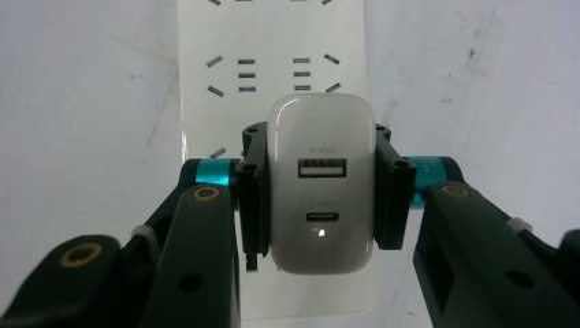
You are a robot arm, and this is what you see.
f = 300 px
A gripper closing on the white plug adapter needs an opening of about 0.03 metres.
Measured along its longest side, the white plug adapter is about 0.06 metres.
